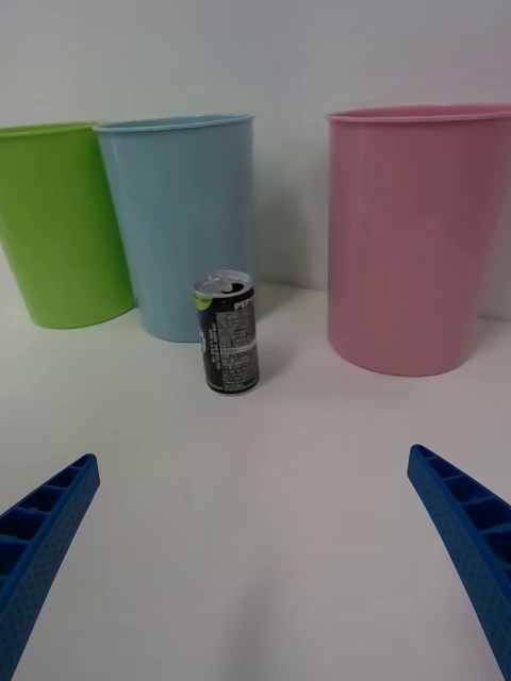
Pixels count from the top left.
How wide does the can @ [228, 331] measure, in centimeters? I'd estimate 4.8cm.
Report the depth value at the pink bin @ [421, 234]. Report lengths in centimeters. 32.5cm, roughly.
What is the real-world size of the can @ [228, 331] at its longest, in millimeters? I'd guess 112mm.
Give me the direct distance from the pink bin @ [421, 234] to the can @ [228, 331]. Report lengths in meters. That's roughly 0.171m.
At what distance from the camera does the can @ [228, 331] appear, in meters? The can @ [228, 331] sits about 0.353m away.
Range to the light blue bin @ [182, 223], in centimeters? 40.8cm or so.
